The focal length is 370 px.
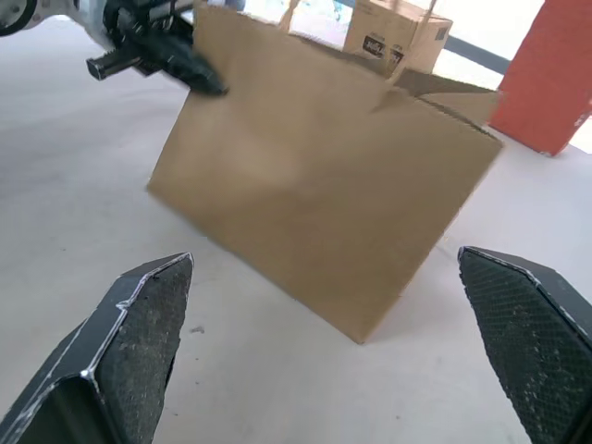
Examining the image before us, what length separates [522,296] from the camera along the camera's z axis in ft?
0.242

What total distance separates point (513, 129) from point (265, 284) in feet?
1.604

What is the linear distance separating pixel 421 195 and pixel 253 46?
0.450 feet

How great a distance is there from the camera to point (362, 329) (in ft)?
0.730

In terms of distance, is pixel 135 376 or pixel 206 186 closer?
pixel 135 376

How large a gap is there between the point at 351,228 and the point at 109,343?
0.170 m

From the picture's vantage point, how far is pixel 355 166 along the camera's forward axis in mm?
208

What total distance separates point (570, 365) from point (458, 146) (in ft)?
0.454

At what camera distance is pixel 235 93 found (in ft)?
0.789

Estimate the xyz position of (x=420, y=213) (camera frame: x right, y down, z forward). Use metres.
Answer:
(0.069, -0.004, 0.195)

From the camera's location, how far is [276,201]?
0.237 meters

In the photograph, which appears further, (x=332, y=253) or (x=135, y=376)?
(x=332, y=253)

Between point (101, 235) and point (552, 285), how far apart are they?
0.255 meters

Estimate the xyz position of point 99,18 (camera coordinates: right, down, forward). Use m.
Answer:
(-0.139, -0.148, 0.262)

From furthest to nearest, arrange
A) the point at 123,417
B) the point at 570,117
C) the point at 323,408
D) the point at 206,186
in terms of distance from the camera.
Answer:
the point at 570,117 > the point at 206,186 > the point at 323,408 > the point at 123,417

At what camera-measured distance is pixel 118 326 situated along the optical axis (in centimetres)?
6.3

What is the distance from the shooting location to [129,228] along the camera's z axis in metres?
0.259

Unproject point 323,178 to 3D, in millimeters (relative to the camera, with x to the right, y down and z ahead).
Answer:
(19, -26, 219)

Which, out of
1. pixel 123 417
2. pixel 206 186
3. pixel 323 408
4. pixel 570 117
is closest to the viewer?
pixel 123 417

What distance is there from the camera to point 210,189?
10.29 inches

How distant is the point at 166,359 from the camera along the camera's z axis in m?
0.082

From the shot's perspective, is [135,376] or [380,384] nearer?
[135,376]

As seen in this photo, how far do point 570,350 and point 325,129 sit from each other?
0.172 meters
